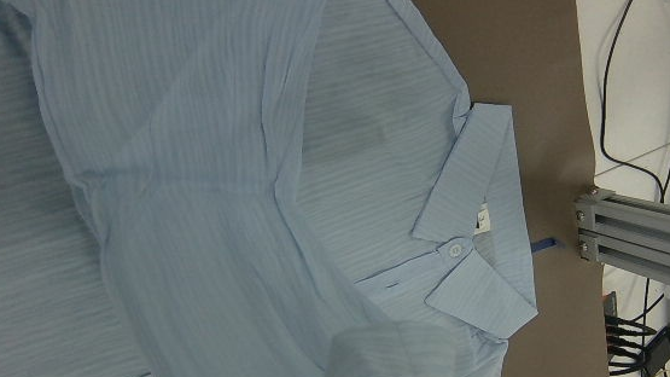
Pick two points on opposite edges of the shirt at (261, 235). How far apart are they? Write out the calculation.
True size: about 33.9 cm
Endpoints: (111, 293), (512, 138)
Size in pixels = sqrt((512 - 111)^2 + (293 - 138)^2) = 430 px
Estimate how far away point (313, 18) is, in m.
0.386
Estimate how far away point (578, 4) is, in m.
0.617
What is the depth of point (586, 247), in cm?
55.0
